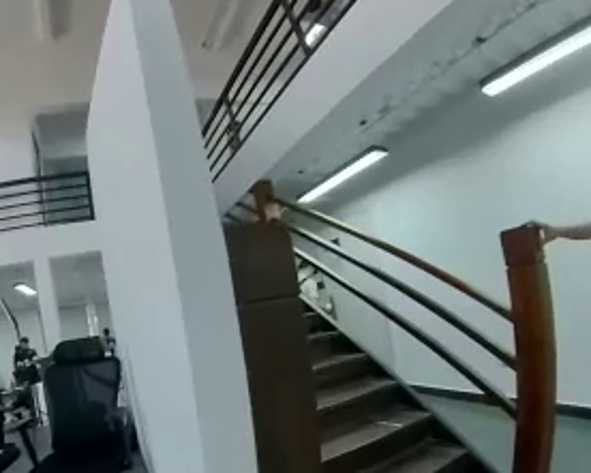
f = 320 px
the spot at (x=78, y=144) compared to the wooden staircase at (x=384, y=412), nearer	wooden staircase at (x=384, y=412)
